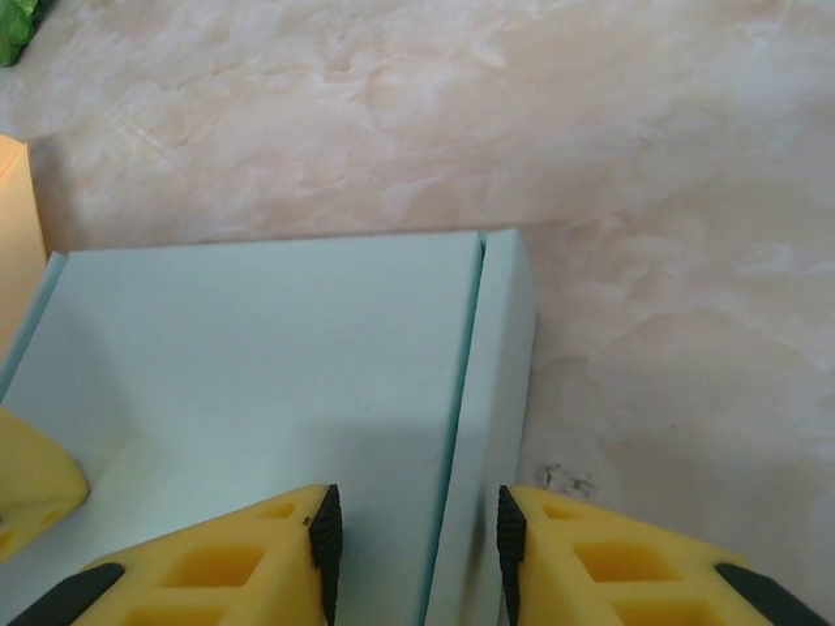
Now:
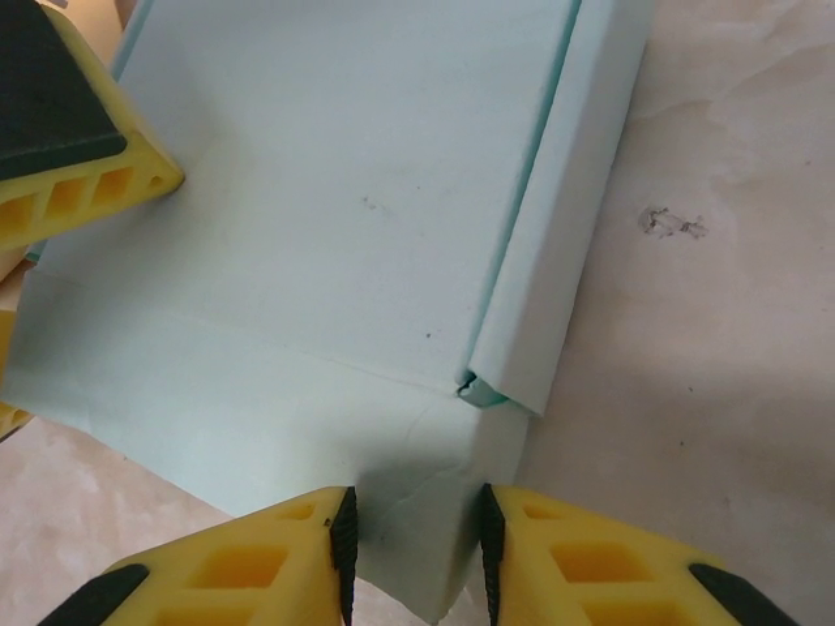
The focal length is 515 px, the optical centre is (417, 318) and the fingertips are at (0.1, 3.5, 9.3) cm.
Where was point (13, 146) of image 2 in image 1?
out of view
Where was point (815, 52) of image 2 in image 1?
[666, 318]
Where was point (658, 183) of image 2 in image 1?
[550, 437]
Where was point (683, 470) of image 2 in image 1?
out of view
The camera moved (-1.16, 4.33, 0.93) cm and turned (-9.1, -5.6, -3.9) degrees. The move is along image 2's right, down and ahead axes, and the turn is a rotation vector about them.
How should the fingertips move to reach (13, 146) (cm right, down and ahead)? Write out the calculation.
In image 1: out of view, so can't triangulate
Depth ≈ 7.8 cm
Right of the camera = (x - centre x) · depth / focal length = (13 - 417) · 7.8 / 515 = -6.1 cm
Down from the camera = (y - centre y) · depth / focal length = (146 - 318) · 7.8 / 515 = -2.6 cm
Offset = (right, down, depth) - fingertips = (-6.1, -2.6, 7.8) - (0.1, 3.5, 9.3) = (-6.2, -6.1, -1.5) cm
Would the fingertips close on that exact spot? no
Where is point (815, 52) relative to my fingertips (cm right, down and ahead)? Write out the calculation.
In image 1: (666, 318)
Lens distortion: small
Corrected for the turn = (666, 318) rotated by (9.1, 5.6, 3.9) degrees = (737, 253)
Disparity in y = 253 - 52 = 201 px
Pixels from centre = 253 - 318 = -65 px
Depth = (focal length · move down - pixels from centre · move ahead) / disparity = (515 · 4.33 - (-65) · 0.93) / 201 = (2229.95 - (-60.45)) / 201 = 2290.4 / 201 = 11.4 cm
Right of the camera = (x - centre x) · depth / focal length = (815 - 417) · 11.4 / 515 = 8.8 cm
Down from the camera = (y - centre y) · depth / focal length = (52 - 318) · 11.4 / 515 = -5.9 cm
Offset = (right, down, depth) - fingertips = (8.8, -5.9, 11.4) - (0.1, 3.5, 9.3) = (8.7, -9.4, 2.1) cm
Would the fingertips close on that exact spot? no
